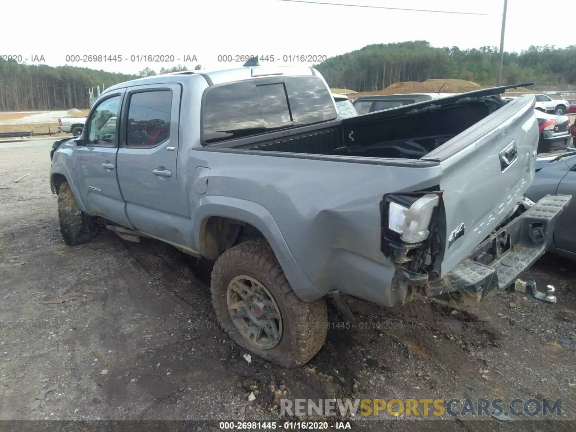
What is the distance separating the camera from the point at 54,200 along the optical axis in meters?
8.13

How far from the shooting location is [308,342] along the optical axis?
2.67 meters

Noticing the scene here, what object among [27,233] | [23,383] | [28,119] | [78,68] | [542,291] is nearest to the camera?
[23,383]

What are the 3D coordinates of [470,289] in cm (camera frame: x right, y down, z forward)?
(97, 39, 216)

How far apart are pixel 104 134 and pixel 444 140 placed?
3491 mm

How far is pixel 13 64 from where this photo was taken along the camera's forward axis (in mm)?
65250

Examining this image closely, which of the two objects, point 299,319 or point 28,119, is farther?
point 28,119

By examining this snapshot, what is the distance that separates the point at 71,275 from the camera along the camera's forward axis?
15.2 feet

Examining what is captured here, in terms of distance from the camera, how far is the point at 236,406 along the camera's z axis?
2592 mm

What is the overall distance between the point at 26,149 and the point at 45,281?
1675 centimetres

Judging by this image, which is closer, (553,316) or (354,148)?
(553,316)

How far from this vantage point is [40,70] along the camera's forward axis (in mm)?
67250

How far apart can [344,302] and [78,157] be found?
3.62 m

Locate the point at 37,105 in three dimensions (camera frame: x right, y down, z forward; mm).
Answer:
(-40631, -17963, 66125)

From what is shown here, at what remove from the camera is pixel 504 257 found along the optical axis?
2.81m

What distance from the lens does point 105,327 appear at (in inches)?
141

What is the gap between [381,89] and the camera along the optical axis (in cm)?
4447

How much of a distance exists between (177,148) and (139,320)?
1.61 m

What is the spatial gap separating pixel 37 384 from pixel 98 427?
76 centimetres

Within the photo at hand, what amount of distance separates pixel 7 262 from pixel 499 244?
5.45m

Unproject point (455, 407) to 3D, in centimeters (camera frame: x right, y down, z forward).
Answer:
(103, 117, 249)

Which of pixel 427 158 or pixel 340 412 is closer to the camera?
pixel 427 158

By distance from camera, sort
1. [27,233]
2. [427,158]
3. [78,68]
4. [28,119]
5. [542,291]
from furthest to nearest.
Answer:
[78,68] → [28,119] → [27,233] → [542,291] → [427,158]
